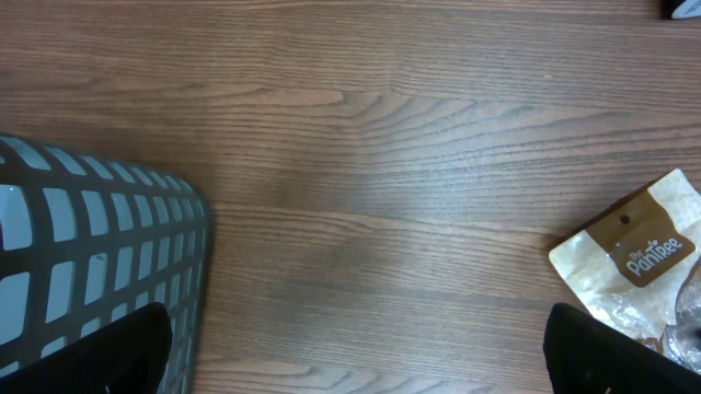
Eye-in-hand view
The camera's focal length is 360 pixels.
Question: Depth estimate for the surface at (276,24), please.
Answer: 36.4 centimeters.

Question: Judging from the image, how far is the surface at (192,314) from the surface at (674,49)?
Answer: 52.7 centimeters.

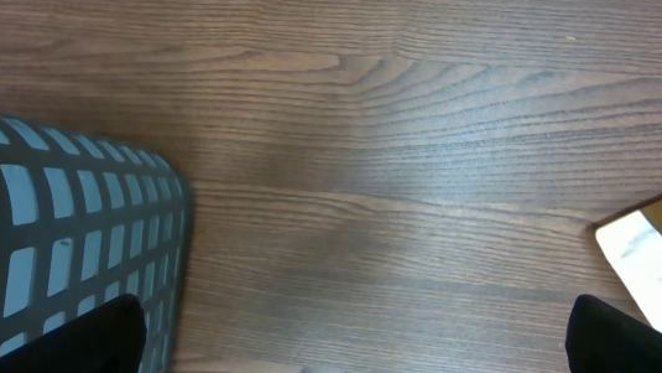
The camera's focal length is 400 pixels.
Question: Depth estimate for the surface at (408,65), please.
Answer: 35.0 centimeters.

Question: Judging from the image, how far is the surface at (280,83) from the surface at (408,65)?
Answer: 11.6 centimeters.

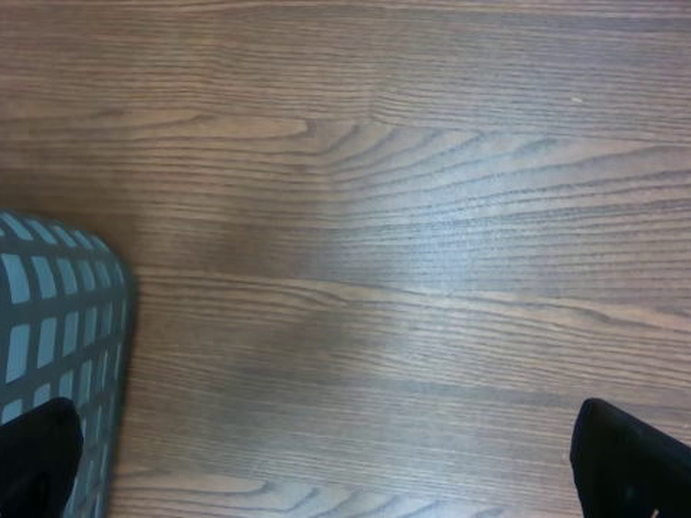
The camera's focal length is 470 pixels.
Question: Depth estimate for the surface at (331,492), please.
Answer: 36.4 centimeters.

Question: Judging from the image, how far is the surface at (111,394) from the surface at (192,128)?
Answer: 21.1 centimeters.

